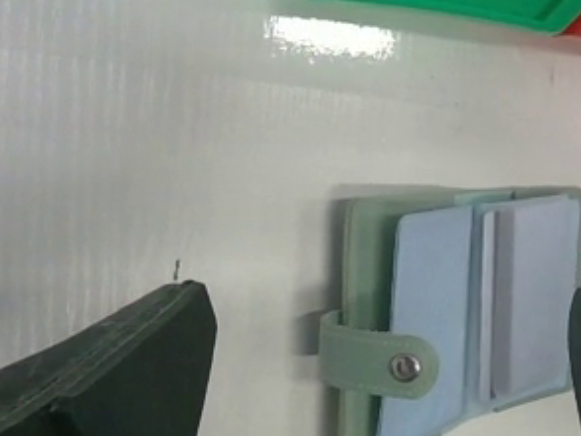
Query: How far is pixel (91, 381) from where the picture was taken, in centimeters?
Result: Around 10.0 centimeters.
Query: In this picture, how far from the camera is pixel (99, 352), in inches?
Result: It's 4.3 inches away.
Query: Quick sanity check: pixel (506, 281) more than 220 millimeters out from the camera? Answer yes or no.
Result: Yes
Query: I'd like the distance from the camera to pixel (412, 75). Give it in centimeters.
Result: Somewhere near 29.8 centimeters.
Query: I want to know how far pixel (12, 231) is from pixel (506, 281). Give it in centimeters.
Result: 20.2 centimeters or so.
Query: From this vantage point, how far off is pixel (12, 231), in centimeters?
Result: 22.6 centimeters or so.
